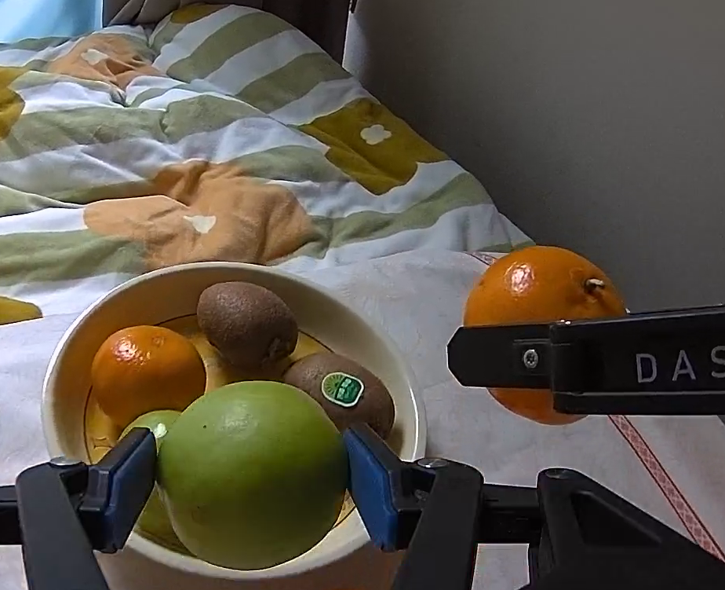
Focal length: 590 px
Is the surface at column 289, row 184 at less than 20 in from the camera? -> No
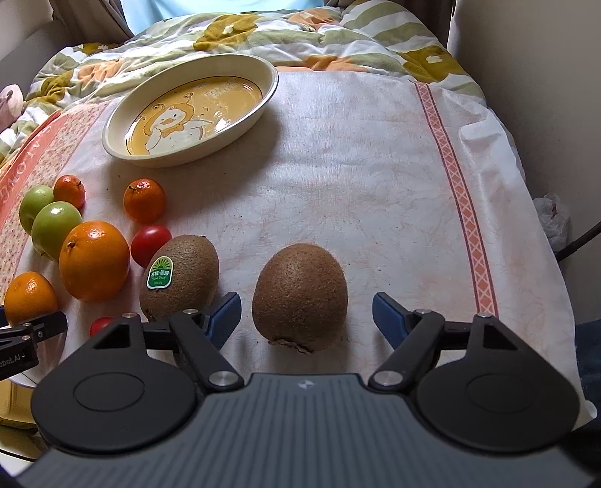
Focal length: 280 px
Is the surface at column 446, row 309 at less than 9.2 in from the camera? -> Yes
